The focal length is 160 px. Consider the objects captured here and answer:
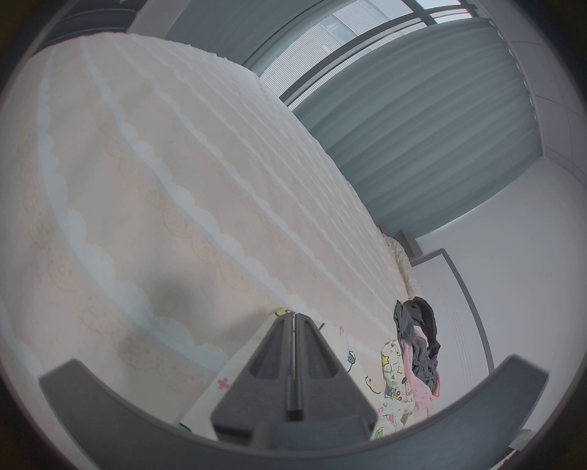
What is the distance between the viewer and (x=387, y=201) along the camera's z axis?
129.2cm

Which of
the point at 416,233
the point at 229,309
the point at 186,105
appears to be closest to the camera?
the point at 229,309

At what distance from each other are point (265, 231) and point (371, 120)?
1294 mm

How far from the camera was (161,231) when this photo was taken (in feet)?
0.284

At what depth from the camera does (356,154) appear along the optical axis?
111.3 centimetres

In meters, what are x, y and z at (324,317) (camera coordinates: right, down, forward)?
(0.037, 0.097, 0.172)

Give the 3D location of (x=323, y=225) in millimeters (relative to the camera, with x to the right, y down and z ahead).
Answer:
(57, -19, 296)

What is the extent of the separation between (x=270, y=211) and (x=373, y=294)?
1.061 ft

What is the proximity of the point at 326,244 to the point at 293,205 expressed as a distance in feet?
0.283

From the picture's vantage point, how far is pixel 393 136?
96.0 centimetres

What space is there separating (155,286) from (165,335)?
0.028 meters

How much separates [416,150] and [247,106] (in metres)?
1.329

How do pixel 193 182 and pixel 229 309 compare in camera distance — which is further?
pixel 193 182

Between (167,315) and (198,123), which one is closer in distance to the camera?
(167,315)

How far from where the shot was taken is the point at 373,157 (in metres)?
1.096

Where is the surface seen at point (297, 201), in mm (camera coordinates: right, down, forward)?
(8, -56, 260)

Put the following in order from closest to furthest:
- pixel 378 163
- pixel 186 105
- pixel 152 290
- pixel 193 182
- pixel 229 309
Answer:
pixel 152 290, pixel 229 309, pixel 193 182, pixel 186 105, pixel 378 163

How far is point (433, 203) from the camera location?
118.5 centimetres

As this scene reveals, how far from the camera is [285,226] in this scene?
0.652ft

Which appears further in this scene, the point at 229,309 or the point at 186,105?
the point at 186,105

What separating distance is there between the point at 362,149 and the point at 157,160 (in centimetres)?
132.7

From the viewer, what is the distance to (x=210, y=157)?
5.94 inches

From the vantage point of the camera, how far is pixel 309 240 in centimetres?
22.9
